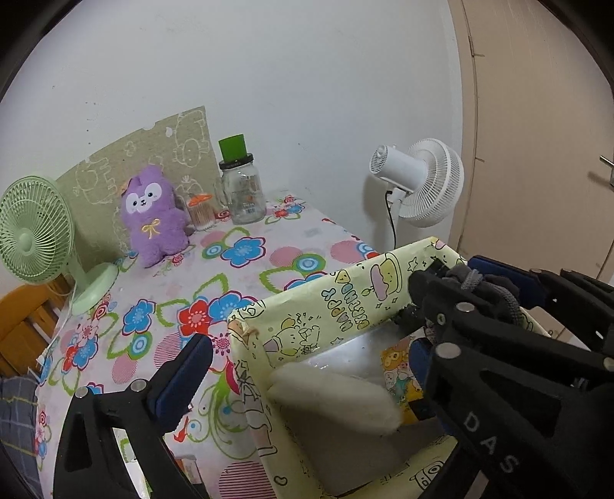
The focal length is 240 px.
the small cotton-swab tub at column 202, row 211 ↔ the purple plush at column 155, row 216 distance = 112 millimetres
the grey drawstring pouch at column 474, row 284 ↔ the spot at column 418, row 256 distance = 106 millimetres
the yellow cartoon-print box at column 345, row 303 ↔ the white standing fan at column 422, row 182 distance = 569 millimetres
